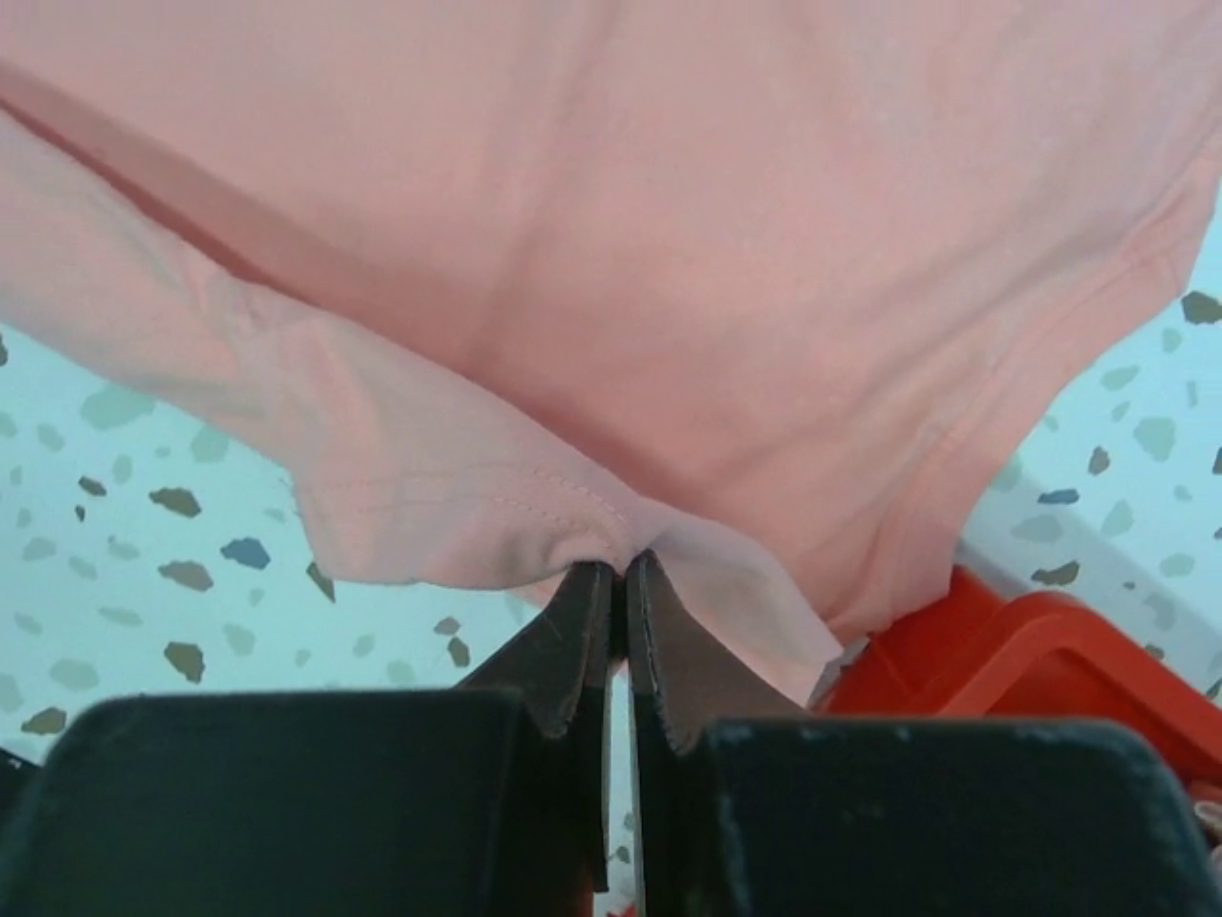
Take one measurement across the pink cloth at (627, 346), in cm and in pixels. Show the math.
True span ≈ 37.6 cm
Edges: (58, 346), (1104, 346)
Span in the image = 1104 - 58 = 1046 px
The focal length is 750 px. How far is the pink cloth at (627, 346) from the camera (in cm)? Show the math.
Distance from the camera = focal length * true span / span in the image = 750 * 37.6 / 1046 = 27.0 cm
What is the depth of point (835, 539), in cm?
29.7
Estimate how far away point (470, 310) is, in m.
0.268
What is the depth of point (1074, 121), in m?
0.255
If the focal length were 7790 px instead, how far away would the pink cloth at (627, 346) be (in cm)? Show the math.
Distance from the camera = focal length * true span / span in the image = 7790 * 37.6 / 1046 = 280.0 cm
